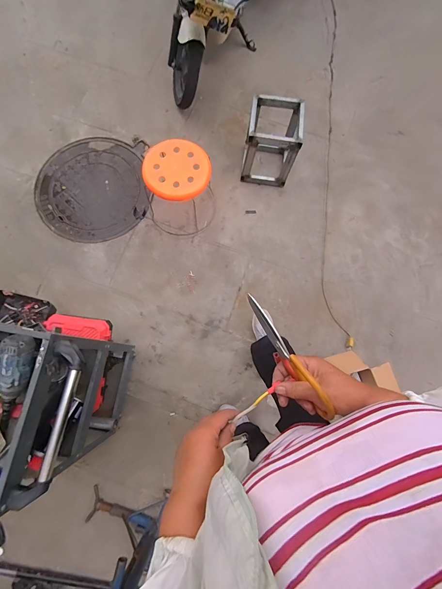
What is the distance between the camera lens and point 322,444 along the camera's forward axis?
25.3cm

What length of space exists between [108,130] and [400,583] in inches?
77.38

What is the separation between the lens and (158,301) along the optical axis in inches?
54.72

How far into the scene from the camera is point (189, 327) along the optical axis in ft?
4.470

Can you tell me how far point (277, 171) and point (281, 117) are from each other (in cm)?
32.7

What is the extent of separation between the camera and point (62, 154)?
1575 millimetres

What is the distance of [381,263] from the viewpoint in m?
1.489

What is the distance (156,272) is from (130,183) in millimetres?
522

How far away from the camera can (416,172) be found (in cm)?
163.5

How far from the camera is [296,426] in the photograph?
18.95 inches

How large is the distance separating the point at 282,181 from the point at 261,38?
1138 mm

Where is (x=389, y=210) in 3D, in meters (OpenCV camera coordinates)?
(0.941, -0.467, 1.620)

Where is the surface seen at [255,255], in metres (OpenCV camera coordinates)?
(0.172, -0.194, 1.441)

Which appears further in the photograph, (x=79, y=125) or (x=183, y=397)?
(x=79, y=125)

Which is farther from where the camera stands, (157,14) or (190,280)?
(157,14)

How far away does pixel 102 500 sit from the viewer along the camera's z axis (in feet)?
3.922

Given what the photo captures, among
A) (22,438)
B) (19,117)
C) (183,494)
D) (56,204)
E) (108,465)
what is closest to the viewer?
(183,494)

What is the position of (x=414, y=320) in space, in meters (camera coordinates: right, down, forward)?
(0.966, 0.130, 1.450)

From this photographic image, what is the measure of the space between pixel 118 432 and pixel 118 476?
174 millimetres

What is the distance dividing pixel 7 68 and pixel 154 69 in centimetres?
88.1

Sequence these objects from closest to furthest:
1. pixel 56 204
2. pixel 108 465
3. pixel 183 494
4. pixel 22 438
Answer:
pixel 183 494, pixel 22 438, pixel 108 465, pixel 56 204

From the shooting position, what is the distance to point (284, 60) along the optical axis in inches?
72.51

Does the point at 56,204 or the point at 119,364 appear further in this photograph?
the point at 56,204
